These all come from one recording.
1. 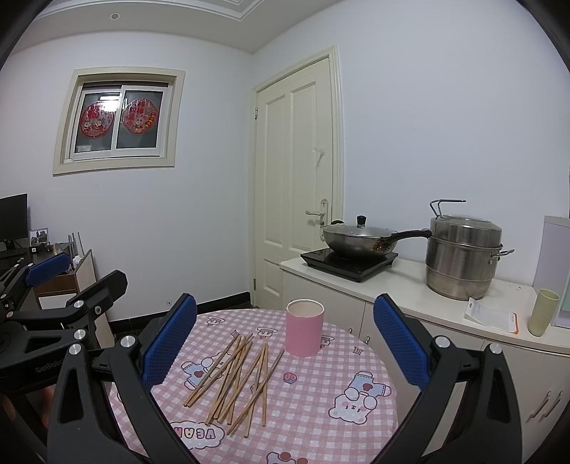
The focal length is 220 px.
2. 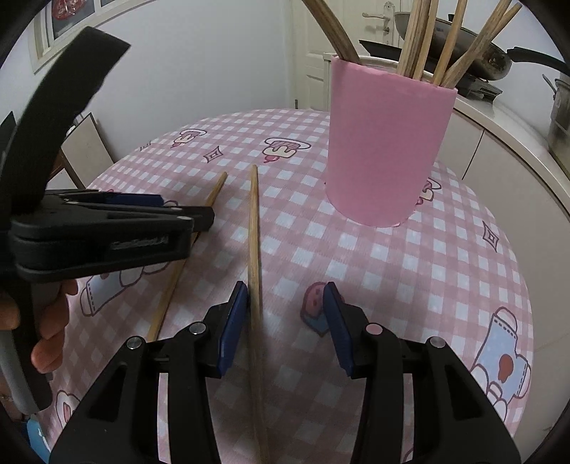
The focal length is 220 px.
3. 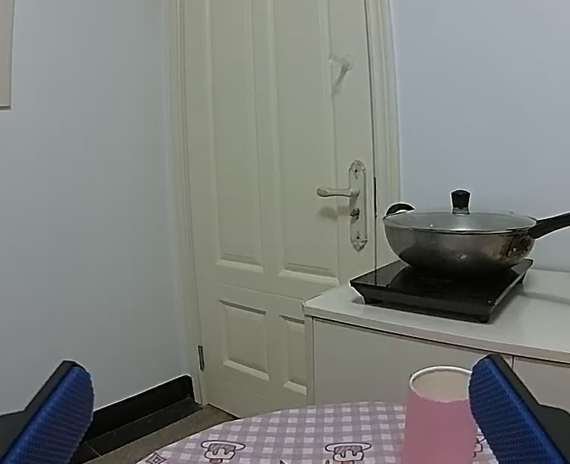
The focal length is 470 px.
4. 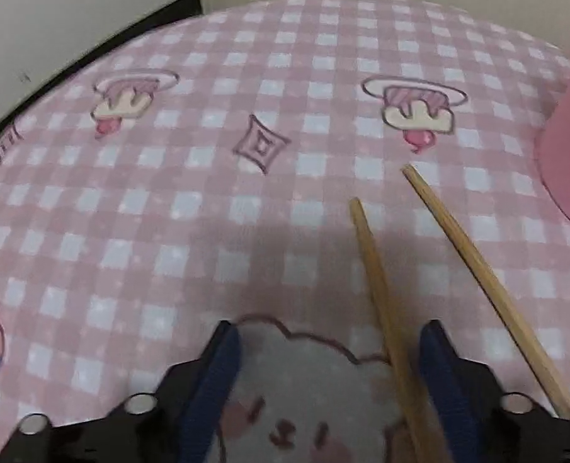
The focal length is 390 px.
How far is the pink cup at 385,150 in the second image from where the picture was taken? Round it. Approx. 0.1 m
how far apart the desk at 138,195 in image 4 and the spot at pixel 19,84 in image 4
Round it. Approx. 1.4 m
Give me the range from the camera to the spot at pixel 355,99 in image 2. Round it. Approx. 0.1 m
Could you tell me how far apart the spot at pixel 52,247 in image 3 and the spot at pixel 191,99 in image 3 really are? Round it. Approx. 0.8 m
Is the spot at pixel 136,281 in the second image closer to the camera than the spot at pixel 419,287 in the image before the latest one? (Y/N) Y
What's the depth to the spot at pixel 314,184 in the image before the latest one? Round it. Approx. 1.4 m
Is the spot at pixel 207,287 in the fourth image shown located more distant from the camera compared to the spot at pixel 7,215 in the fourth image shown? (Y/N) N
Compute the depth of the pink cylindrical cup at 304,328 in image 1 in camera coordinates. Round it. Approx. 0.4 m
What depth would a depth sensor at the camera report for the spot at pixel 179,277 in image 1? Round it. Approx. 1.6 m
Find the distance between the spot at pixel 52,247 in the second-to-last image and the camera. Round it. Approx. 1.5 m
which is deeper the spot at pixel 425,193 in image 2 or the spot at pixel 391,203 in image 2 The spot at pixel 425,193 in image 2
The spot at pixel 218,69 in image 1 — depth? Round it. Approx. 1.5 m
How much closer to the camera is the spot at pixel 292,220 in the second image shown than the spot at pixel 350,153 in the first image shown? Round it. 0.9 m
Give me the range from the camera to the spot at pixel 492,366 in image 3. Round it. Approx. 0.1 m
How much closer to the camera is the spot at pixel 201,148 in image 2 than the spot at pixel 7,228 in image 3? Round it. 1.1 m
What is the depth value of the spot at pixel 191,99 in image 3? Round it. Approx. 1.7 m
